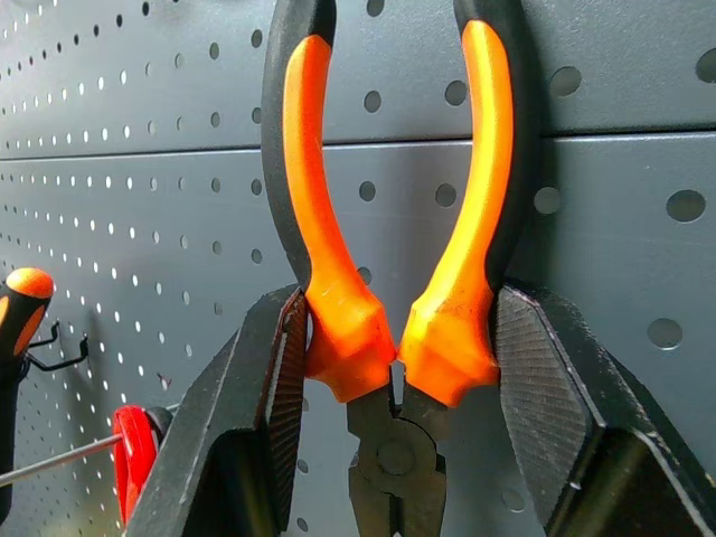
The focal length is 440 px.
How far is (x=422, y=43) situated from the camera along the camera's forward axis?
0.362 feet

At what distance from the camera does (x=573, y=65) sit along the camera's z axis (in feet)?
0.29

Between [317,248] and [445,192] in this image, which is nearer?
[317,248]

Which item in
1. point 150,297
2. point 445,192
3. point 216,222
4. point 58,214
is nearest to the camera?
point 445,192

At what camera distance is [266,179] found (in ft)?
0.29

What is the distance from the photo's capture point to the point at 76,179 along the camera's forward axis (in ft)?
0.81

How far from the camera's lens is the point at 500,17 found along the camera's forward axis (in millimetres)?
85

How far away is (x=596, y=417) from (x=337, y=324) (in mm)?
47

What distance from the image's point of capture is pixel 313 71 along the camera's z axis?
3.26 inches

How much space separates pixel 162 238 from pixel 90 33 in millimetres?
114

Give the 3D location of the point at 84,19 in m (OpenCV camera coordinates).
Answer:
(-0.135, -0.125, 0.219)

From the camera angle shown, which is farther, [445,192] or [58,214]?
[58,214]

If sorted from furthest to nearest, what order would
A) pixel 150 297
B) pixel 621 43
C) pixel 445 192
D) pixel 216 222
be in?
pixel 150 297, pixel 216 222, pixel 445 192, pixel 621 43

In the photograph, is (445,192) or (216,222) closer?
(445,192)

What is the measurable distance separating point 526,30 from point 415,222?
0.168 feet

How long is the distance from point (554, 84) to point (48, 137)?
288mm

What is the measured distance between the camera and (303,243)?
8.7cm

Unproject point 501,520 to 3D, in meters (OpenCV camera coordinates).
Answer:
(0.038, 0.065, 0.112)

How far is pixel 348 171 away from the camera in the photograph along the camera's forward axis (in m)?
0.13

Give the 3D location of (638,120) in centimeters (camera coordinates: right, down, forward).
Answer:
(5.7, -2.9, 8.7)

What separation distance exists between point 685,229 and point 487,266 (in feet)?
0.13

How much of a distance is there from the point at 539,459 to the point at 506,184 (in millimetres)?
50

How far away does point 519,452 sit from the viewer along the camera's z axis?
0.08 meters
